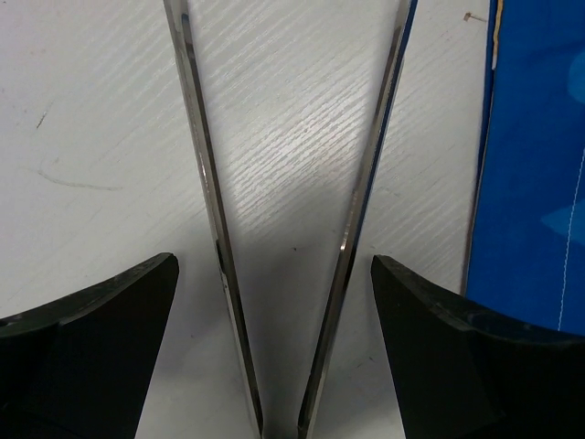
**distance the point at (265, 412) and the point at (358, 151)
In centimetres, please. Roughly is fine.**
13

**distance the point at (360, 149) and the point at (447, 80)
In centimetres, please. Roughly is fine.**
5

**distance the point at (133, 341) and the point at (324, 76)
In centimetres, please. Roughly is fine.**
13

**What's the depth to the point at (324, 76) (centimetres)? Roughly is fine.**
16

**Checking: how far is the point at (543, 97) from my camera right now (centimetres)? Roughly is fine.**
15

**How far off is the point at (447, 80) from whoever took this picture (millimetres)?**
154

